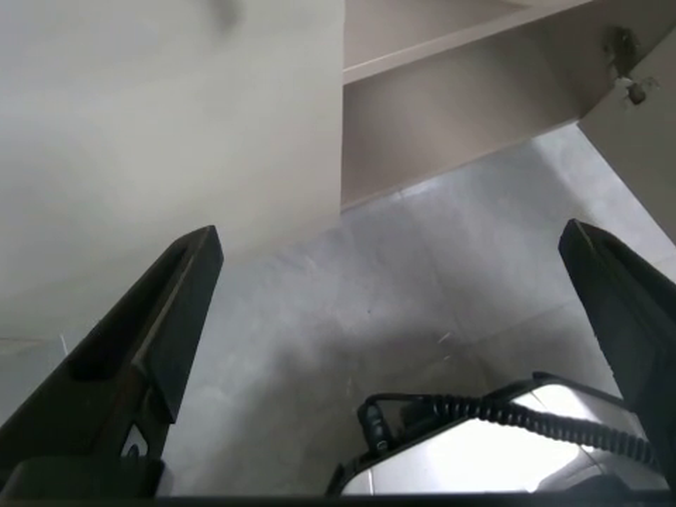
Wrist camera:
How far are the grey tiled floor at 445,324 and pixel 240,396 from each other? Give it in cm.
32.6

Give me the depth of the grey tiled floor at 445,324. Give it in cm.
70.4

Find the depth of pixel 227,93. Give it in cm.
27.3

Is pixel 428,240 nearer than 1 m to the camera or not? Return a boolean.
True

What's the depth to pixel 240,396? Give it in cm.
67.4

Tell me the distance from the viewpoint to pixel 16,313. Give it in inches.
18.9

